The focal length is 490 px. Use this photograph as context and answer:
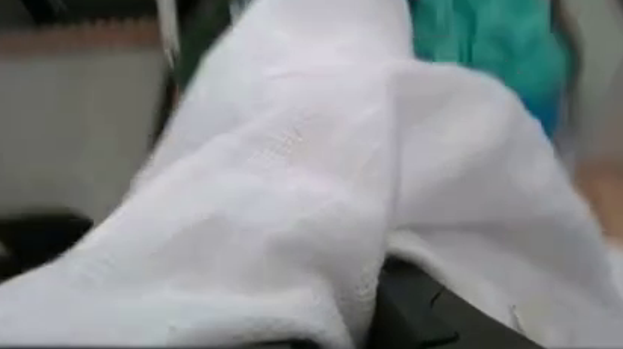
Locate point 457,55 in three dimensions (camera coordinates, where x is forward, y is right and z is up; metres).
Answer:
(0.537, 0.158, 0.130)

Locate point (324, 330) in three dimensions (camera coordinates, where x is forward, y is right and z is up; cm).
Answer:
(6.1, 0.2, -1.9)

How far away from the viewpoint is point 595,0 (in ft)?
1.710

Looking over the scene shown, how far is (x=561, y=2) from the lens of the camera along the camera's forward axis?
1.988ft

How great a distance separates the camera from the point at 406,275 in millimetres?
78

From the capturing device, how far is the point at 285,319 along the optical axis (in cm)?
6.3

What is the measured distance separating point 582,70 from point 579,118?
0.183 feet

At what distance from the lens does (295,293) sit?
0.229ft

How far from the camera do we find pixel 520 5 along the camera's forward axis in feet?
1.821

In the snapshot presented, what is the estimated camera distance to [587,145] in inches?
23.39

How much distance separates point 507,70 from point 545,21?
0.075m

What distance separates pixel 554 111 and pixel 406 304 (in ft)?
1.856

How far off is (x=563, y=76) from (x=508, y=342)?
1.894 ft

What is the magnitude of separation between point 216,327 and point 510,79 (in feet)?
1.771

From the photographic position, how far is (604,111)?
54.3 cm

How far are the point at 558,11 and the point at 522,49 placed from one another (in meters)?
0.120

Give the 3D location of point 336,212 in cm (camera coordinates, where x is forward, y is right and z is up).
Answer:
(8.2, 0.4, -0.6)

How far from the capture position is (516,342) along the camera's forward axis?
0.195 ft
